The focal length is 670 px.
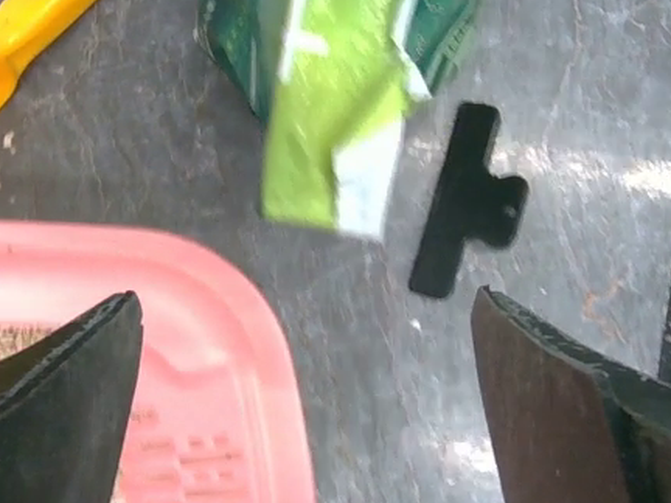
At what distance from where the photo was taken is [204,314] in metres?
0.249

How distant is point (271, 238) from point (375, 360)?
0.082m

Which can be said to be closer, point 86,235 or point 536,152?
point 86,235

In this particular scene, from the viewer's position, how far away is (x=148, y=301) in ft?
0.803

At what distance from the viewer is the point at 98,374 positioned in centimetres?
11.8

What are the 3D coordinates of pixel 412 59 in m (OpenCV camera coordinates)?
(0.019, -0.047, 0.164)

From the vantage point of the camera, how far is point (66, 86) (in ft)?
1.139

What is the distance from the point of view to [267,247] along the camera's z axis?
0.347m

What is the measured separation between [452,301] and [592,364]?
0.795 feet

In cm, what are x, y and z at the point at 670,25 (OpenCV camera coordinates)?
(17.3, -11.8, 34.7)

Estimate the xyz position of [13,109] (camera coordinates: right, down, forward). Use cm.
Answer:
(-17.1, -7.6, 34.7)

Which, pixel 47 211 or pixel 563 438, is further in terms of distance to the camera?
pixel 47 211

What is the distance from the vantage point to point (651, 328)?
347 millimetres

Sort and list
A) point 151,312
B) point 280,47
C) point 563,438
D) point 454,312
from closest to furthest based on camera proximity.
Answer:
point 563,438 < point 280,47 < point 151,312 < point 454,312

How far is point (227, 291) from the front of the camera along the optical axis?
0.259 m

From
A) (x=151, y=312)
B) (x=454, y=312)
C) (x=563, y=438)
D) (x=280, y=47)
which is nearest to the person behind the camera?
(x=563, y=438)

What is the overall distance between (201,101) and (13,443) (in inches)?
11.15

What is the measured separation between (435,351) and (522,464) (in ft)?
0.749

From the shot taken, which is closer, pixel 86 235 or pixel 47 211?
pixel 86 235

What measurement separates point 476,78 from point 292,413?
0.196m

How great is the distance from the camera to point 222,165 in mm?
347

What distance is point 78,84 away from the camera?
0.347 meters
